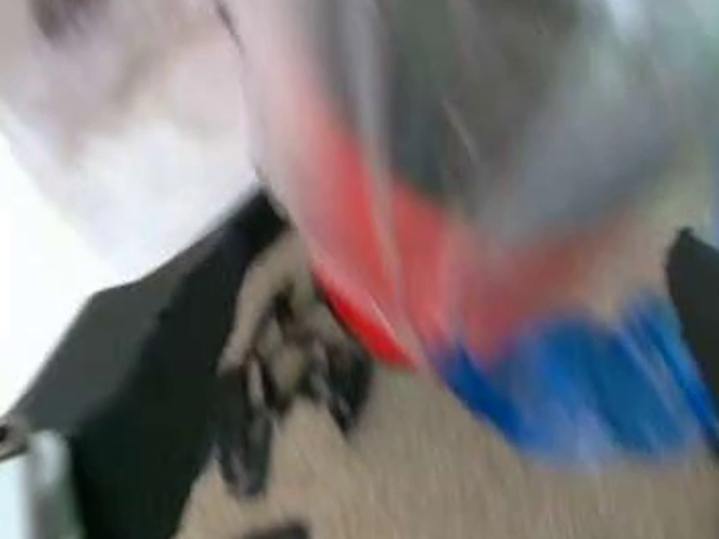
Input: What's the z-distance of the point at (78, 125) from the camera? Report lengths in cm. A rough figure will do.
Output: 42 cm.
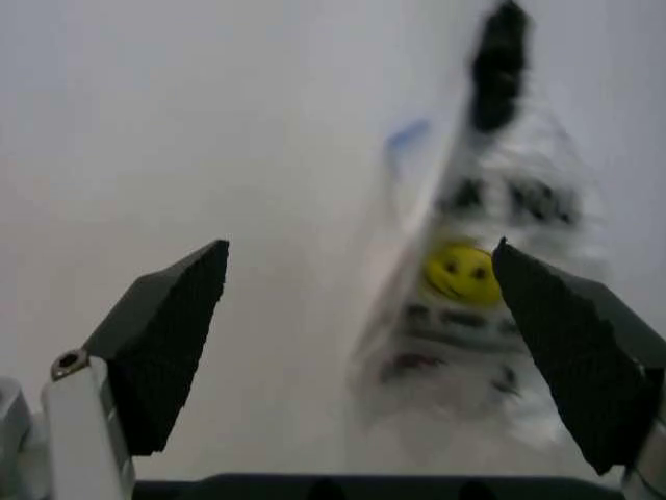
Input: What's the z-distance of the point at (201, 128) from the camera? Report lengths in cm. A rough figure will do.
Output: 41 cm.
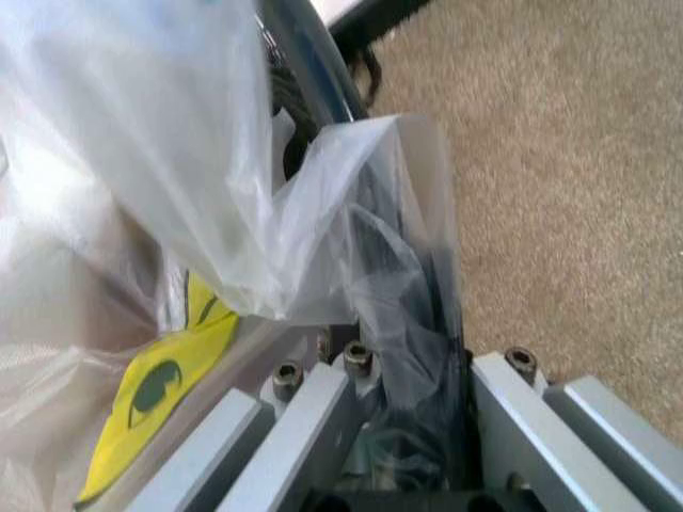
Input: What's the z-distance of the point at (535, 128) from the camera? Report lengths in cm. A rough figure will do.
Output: 34 cm.
